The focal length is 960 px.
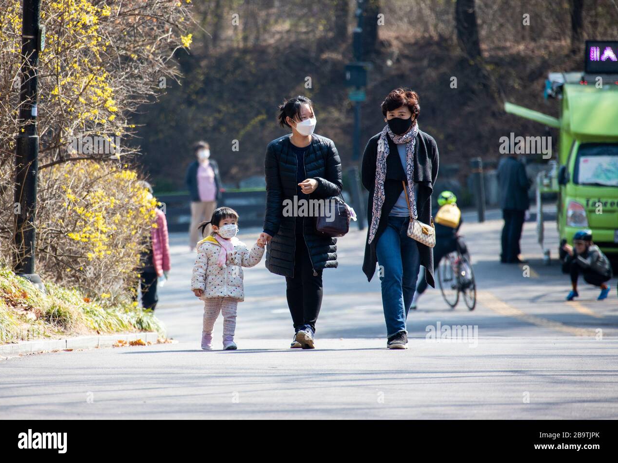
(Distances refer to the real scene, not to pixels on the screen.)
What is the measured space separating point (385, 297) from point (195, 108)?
2437cm

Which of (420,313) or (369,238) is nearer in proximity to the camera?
(369,238)

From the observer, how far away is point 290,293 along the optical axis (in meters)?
7.52

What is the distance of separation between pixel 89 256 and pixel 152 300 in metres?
2.34

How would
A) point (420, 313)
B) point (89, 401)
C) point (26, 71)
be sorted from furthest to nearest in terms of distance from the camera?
point (420, 313), point (26, 71), point (89, 401)

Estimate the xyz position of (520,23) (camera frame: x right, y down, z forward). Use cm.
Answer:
(716, -707, 3241)

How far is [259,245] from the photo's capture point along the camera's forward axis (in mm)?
7426

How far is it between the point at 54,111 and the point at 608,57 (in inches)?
422

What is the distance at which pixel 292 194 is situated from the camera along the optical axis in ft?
23.8

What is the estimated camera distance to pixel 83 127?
377 inches

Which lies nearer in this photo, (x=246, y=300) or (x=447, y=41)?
(x=246, y=300)

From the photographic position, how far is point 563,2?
100 feet

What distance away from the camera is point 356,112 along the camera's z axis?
2480 centimetres

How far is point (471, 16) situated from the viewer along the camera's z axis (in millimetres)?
30845

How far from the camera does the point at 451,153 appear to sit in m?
29.5

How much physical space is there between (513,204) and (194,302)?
602cm

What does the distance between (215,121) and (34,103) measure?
22.3 meters

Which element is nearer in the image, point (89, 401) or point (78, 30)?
point (89, 401)

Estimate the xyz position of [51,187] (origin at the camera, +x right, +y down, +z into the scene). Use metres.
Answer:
(-2.59, -0.44, 9.64)

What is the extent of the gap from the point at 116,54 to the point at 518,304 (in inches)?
259

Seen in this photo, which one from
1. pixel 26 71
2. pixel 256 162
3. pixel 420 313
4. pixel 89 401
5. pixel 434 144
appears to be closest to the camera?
pixel 89 401

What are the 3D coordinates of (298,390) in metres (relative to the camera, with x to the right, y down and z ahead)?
(-0.06, 0.92, 5.57)

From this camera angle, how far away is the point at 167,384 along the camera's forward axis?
5.83 m
